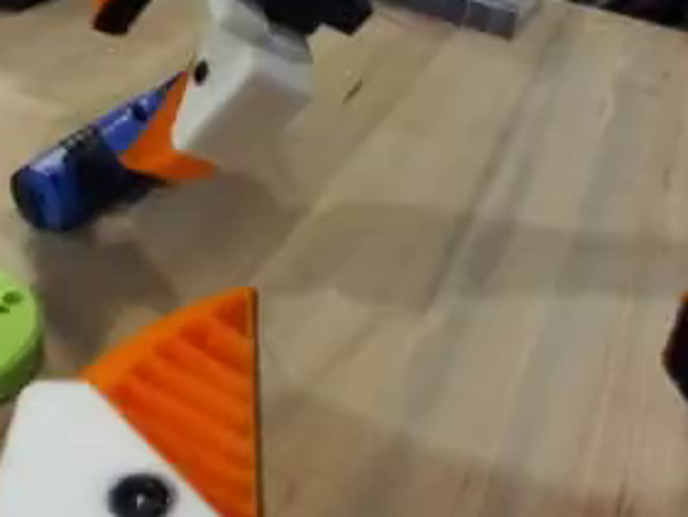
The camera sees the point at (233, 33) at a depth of 34.1 centimetres.
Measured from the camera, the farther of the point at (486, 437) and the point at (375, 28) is the point at (375, 28).
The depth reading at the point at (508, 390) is 43.4 centimetres.
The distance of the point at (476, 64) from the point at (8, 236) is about 43.7 centimetres.
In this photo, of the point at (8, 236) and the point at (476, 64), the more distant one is the point at (476, 64).
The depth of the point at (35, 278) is 43.5 centimetres.
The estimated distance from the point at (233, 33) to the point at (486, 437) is 20.7 centimetres.
